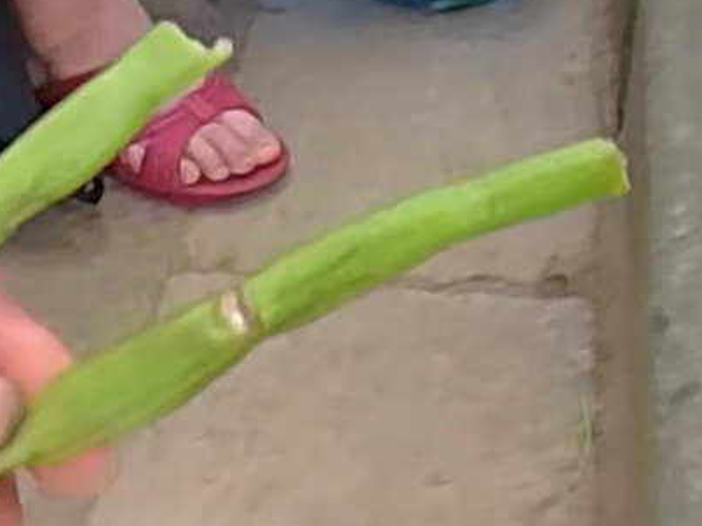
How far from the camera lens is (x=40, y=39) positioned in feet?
2.77

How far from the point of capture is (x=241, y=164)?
813mm

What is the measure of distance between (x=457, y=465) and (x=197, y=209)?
257 millimetres

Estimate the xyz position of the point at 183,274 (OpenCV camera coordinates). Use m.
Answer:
(-0.102, 0.007, 0.782)

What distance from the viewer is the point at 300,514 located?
653 millimetres

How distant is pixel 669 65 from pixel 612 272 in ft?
0.40

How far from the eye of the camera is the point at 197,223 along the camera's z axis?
2.628 feet

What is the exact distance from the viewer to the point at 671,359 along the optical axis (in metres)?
0.56

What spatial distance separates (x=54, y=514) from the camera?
65.4 centimetres

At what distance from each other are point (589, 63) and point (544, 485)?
13.66 inches

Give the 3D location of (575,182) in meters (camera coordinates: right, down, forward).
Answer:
(0.035, -0.013, 0.203)

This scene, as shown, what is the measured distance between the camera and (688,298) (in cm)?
57.6

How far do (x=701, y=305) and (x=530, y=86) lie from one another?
13.70 inches

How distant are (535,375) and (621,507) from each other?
90 millimetres

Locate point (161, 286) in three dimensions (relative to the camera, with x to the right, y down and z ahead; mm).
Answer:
(-115, 14, 776)

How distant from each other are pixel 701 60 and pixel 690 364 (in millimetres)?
214

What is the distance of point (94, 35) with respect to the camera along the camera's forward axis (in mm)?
837

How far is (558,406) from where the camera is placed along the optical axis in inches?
27.41
